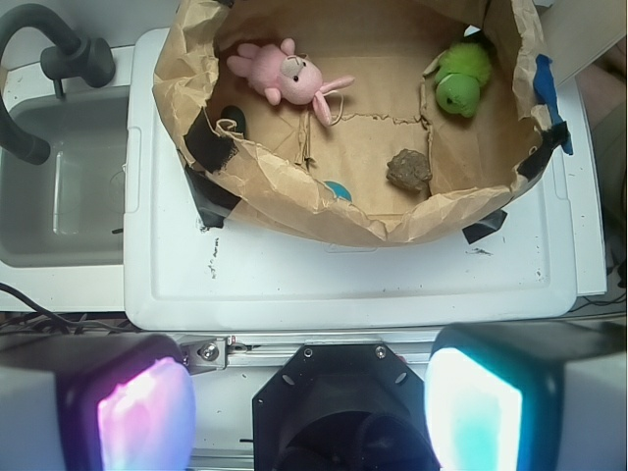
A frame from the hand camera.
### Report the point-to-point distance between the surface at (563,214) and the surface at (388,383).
22.8cm

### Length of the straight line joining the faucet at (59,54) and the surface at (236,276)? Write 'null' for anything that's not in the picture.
28.2cm

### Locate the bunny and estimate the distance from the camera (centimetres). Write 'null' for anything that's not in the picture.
(285,73), 26.1cm

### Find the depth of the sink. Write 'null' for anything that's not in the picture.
37.3cm

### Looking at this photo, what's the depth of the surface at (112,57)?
32.3cm

